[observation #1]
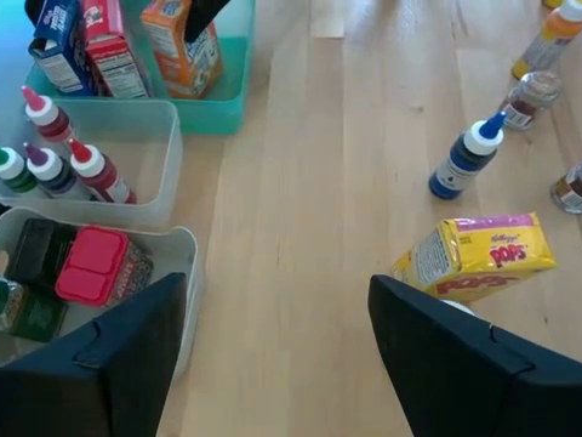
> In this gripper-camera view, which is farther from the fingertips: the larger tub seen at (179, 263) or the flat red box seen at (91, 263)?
larger tub
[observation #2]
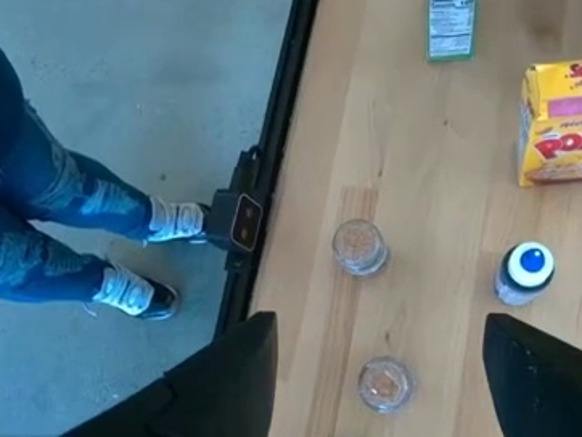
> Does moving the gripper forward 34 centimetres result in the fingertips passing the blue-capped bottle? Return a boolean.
true
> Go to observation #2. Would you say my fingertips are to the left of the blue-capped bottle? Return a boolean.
true
